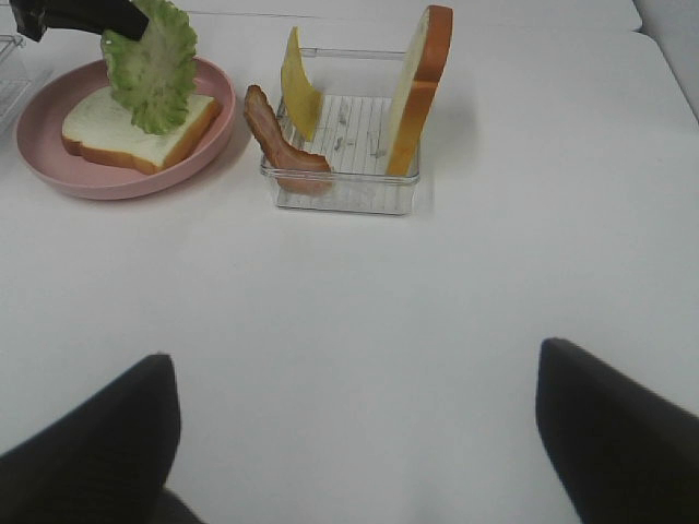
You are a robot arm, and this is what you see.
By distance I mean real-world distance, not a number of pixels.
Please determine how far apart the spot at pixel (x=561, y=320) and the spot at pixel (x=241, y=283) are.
~24.7 cm.

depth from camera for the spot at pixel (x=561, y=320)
~41.0 cm.

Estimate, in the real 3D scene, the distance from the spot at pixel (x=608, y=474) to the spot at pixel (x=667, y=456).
~1.9 cm.

